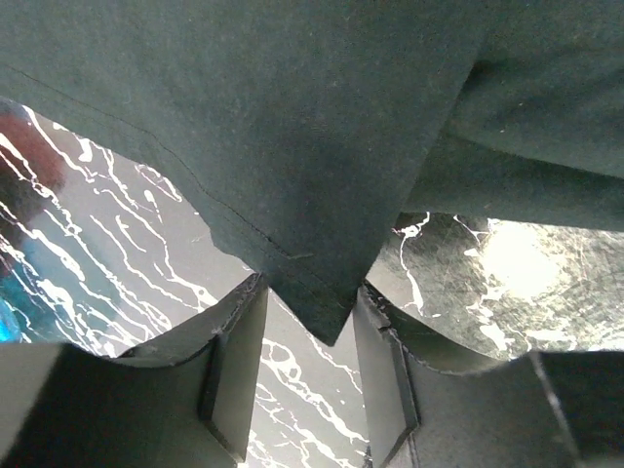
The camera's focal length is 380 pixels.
Say the depth of point (104, 276). Answer in a sentence.
Relative to the camera, point (104, 276) sits at a depth of 27.2 cm.
Farther one, point (448, 26) or point (301, 128)? Answer in a sentence.
Of point (448, 26) and point (301, 128), the camera is farther from point (301, 128).
Tell me how far into the scene point (58, 301) sits, measured from the camera. Answer in a sentence.
The range from the camera to point (58, 301) is 32.1 cm.
What is the distance between the camera and point (359, 258)? Answer in a sentence.
The camera is separated from point (359, 258) by 13.8 cm.
Which is nearer in depth, point (217, 141) or point (586, 386)? Answer in a sentence.
Looking at point (217, 141) and point (586, 386), the camera sits closer to point (586, 386).
Point (586, 386) is how far from point (104, 276)? Tell me briefly.
Straight-line distance, point (104, 276) to point (586, 386): 29.7 cm.
